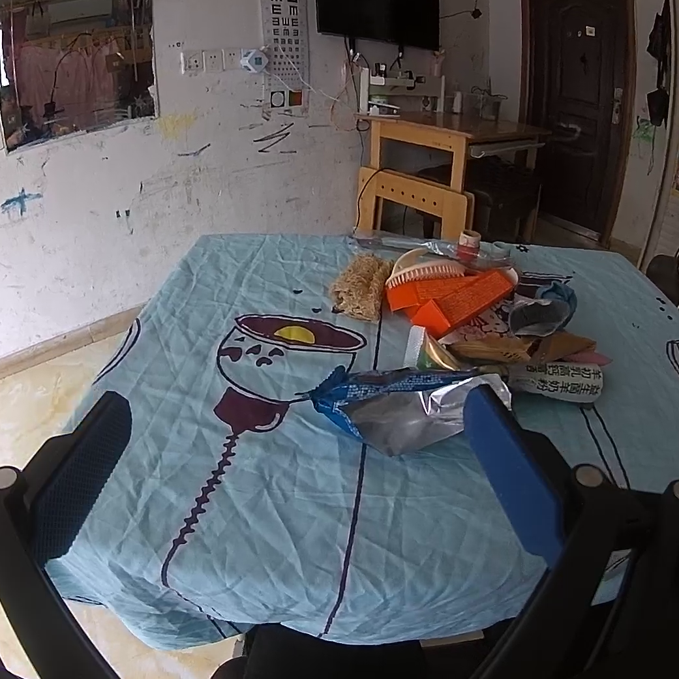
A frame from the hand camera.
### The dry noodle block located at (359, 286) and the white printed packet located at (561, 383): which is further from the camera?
the dry noodle block

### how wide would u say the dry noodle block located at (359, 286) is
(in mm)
43 mm

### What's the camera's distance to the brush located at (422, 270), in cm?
32.2 cm

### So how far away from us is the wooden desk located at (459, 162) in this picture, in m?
1.584 m

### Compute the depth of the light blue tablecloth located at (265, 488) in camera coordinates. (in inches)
7.7 in

